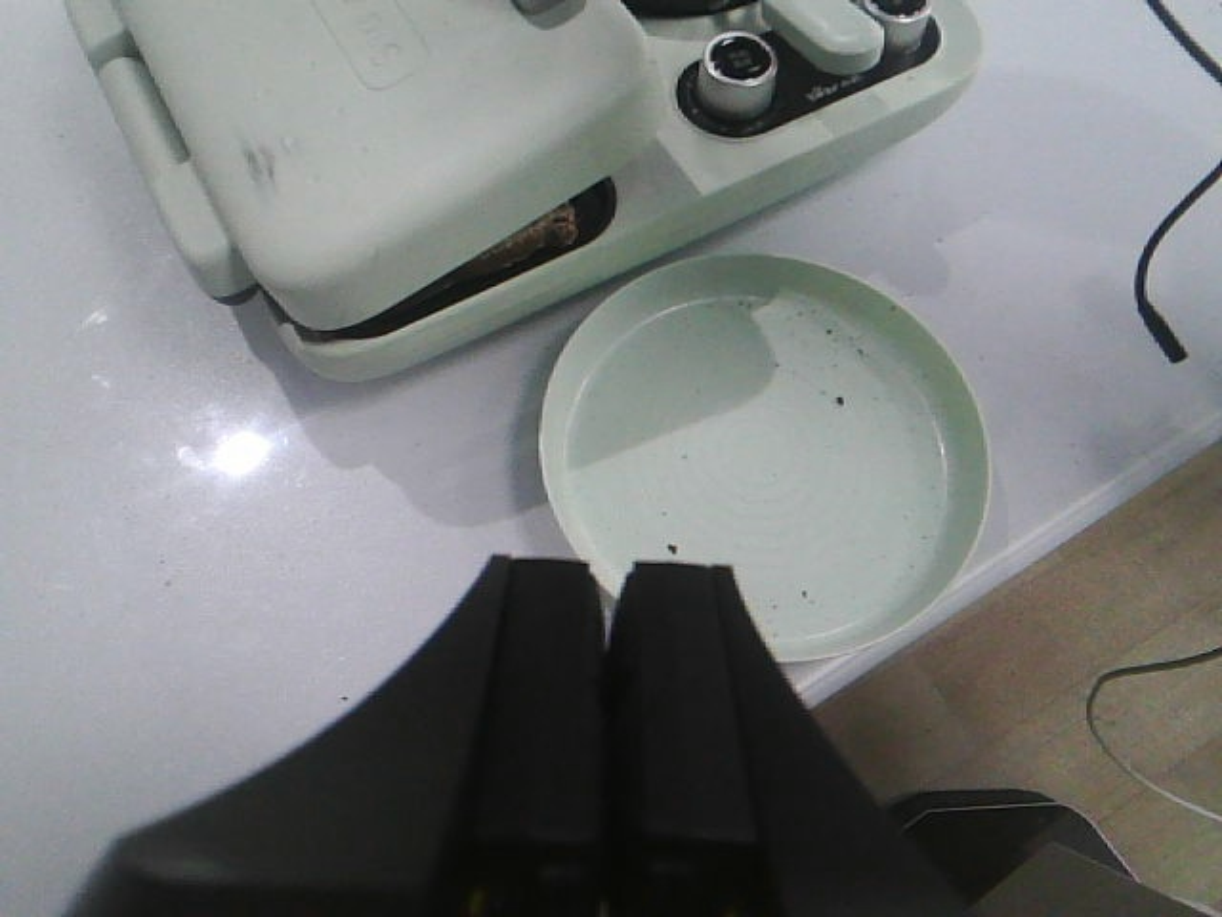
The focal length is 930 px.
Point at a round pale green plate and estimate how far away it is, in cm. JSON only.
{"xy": [753, 415], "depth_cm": 40.6}
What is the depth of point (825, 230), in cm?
45.8
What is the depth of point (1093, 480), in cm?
40.2
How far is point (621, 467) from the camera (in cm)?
39.4
